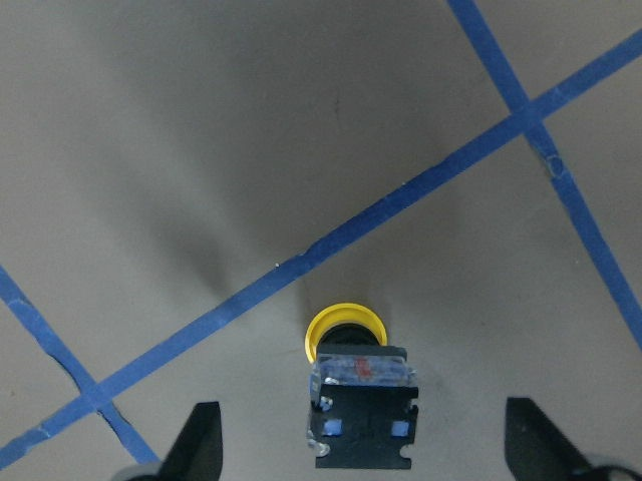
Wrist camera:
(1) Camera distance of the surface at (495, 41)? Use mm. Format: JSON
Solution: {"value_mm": 204}
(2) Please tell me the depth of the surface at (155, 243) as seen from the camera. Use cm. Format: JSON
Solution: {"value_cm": 21.1}
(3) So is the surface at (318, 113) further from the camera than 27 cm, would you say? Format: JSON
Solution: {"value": false}
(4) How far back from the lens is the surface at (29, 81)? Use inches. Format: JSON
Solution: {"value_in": 7.7}
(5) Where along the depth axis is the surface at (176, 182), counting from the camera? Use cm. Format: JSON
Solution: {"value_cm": 20.7}
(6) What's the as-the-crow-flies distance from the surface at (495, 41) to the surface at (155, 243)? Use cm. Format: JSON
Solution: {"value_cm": 17.6}
